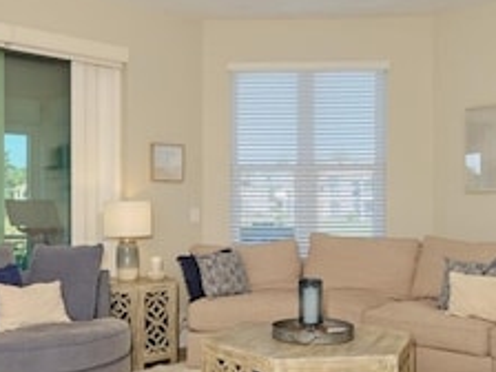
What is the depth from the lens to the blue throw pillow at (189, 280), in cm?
483.2
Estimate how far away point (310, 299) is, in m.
3.316
